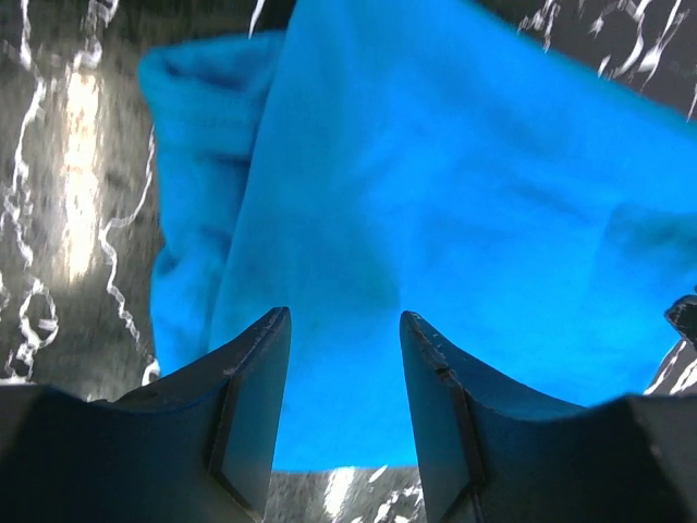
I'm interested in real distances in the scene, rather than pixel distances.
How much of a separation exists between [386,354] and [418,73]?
0.101m

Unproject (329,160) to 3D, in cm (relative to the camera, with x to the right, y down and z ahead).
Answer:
(-0.7, -3.3, 13.4)

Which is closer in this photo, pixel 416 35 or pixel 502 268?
pixel 416 35

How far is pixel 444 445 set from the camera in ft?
0.277

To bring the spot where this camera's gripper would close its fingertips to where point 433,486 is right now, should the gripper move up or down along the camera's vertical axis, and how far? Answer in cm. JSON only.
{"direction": "down", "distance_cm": 3.1}

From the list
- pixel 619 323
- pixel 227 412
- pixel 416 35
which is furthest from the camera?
pixel 619 323

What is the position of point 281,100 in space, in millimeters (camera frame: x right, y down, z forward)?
(-20, -48, 124)

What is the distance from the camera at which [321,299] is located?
0.153m

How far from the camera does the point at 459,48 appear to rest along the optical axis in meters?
0.130

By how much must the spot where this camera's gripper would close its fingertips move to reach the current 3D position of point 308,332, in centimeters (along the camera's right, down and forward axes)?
(-1.3, 0.5, 0.7)

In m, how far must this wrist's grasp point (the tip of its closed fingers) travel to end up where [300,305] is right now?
0.017

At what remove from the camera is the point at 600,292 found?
18.9 cm

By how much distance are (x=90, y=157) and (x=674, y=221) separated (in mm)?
230

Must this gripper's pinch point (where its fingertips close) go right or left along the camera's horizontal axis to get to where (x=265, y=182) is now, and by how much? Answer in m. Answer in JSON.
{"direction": "left", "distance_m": 0.024}

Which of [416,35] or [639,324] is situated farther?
[639,324]

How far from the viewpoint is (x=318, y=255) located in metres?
0.147

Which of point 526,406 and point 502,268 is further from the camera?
point 502,268

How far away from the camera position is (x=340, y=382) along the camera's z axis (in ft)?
0.547

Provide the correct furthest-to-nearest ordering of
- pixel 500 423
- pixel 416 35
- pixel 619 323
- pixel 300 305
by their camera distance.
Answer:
pixel 619 323
pixel 300 305
pixel 416 35
pixel 500 423

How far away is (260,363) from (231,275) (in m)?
0.048

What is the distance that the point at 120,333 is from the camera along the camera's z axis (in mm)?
163

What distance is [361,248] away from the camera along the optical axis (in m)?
0.149

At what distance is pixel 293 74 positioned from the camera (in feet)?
0.403

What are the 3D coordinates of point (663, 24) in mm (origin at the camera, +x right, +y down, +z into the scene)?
(128, -99, 172)

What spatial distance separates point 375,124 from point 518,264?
0.084 metres

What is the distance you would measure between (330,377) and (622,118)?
0.145m
